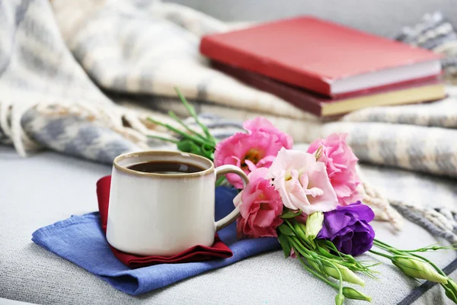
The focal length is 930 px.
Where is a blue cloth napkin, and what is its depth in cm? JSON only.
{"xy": [146, 278], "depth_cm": 69.1}
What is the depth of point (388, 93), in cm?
113.1
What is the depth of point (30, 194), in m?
0.886
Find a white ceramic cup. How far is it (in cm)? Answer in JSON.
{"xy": [164, 204], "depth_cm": 71.6}
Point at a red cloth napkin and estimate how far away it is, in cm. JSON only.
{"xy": [154, 260], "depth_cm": 71.9}
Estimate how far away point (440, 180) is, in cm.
101.3
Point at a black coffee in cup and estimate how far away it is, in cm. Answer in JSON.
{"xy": [165, 168], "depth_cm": 77.1}
